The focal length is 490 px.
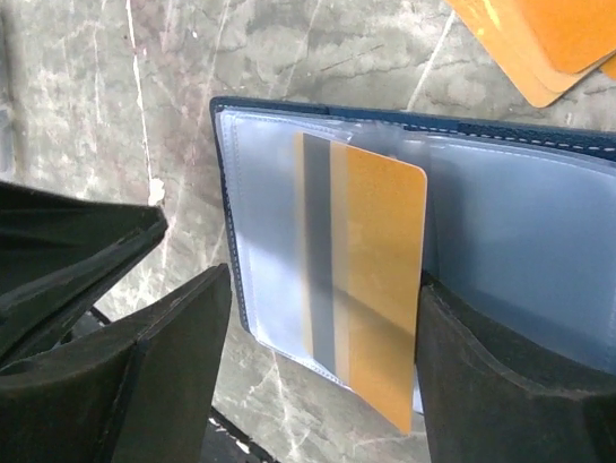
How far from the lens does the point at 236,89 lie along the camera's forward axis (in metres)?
0.178

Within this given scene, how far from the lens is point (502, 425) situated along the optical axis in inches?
2.58

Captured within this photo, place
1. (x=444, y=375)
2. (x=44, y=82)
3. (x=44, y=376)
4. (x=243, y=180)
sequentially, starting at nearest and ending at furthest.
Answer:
1. (x=44, y=376)
2. (x=444, y=375)
3. (x=243, y=180)
4. (x=44, y=82)

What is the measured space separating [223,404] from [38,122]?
20.6 cm

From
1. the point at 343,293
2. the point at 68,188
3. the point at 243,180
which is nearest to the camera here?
the point at 343,293

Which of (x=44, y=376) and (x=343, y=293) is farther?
(x=343, y=293)

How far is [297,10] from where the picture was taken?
0.147 m

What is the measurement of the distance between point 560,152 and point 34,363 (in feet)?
0.362

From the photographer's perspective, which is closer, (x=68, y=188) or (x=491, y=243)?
(x=491, y=243)

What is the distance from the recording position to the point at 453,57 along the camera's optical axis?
0.120 meters

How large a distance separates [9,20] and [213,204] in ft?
0.606

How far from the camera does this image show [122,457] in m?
0.080

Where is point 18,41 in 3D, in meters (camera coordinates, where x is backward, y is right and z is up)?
(-0.288, -0.167, 0.110)

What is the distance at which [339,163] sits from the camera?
138 mm

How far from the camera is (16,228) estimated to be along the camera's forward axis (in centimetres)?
17.1

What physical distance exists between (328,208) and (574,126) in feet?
0.231

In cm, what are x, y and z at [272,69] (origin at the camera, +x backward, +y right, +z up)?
(-16.3, -1.2, 5.4)

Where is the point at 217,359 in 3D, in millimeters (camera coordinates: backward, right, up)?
(-139, -25, -35)

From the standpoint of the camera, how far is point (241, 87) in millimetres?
177

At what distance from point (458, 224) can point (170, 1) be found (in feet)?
0.453

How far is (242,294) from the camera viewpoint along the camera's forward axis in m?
0.212

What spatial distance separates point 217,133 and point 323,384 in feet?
0.366

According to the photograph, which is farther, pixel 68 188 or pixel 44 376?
pixel 68 188
